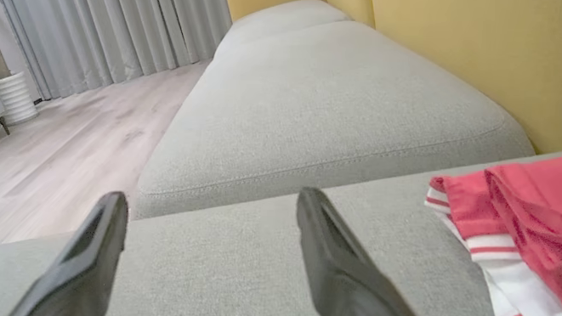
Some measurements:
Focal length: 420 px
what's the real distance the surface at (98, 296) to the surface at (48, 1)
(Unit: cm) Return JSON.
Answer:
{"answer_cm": 406.9}
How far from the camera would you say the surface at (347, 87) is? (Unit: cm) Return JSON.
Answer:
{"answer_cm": 73.6}
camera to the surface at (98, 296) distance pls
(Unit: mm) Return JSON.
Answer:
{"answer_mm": 78}
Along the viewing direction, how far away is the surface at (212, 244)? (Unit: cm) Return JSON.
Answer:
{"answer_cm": 35.1}
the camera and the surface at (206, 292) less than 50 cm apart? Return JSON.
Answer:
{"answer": true}
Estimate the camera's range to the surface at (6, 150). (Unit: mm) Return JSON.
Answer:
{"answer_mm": 2327}
